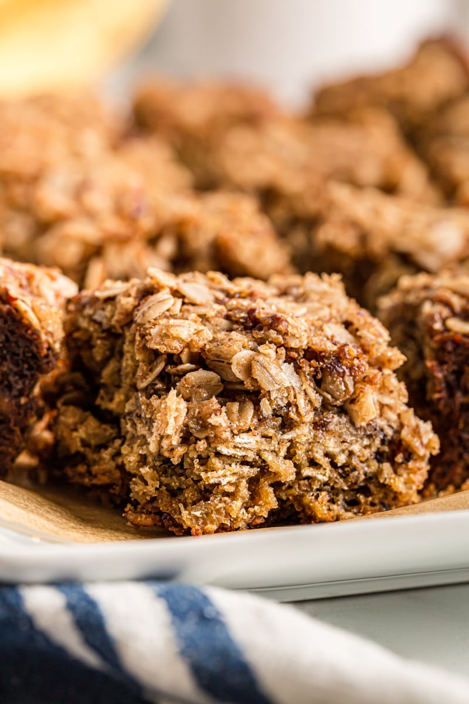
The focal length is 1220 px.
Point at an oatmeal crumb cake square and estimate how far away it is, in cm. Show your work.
Location: (236, 404)
Edges: (59, 379), (436, 437)
Apparent size = √((436 − 59)² + (437 − 379)²) = 381 px
True size ≈ 6.3 cm
Distance from the camera = focal length × true size / apparent size = 1220 × 6.3 / 381 = 20.2 cm
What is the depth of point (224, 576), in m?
0.18
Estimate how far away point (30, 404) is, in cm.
21.4
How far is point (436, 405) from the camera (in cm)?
22.1
